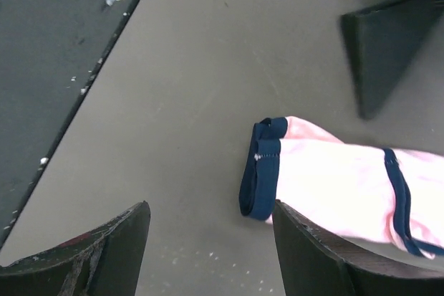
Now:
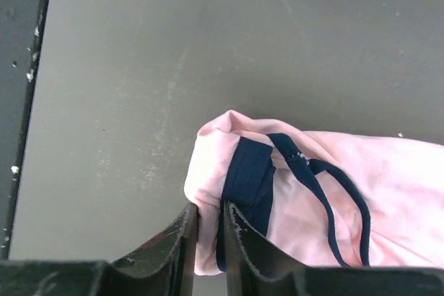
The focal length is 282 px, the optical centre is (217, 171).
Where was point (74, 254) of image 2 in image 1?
hidden
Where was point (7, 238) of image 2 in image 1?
[14, 220]
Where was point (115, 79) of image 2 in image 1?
[151, 108]
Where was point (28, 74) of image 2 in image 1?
[82, 89]
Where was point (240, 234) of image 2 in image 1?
on the gripper
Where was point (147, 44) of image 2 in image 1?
[181, 90]
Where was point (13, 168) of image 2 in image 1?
[42, 159]
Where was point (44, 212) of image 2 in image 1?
[58, 201]
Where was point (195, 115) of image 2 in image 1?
[203, 146]
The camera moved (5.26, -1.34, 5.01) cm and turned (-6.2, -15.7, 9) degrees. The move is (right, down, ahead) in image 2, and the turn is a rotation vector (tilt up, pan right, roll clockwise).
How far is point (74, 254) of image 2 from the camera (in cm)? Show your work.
Match in image 1: hidden, so can't triangulate
Estimated depth ~ 17.3 cm
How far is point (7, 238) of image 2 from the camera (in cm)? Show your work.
Match in image 1: (14, 220)
Lens distortion: small
Without the rotation = (14, 220) rotated by (6.2, 15.7, -9) degrees = (122, 206)
Parallax in x = 122 - 7 = 115 px
Pixels from centre = 122 - 217 = -95 px
Depth = (focal length * move right - pixels from centre * move ahead) / parallax = (282 * 5.26 - (-95) * 5.01) / 115 = (1483.32 - (-475.95)) / 115 = 1959.27 / 115 = 17.0 cm
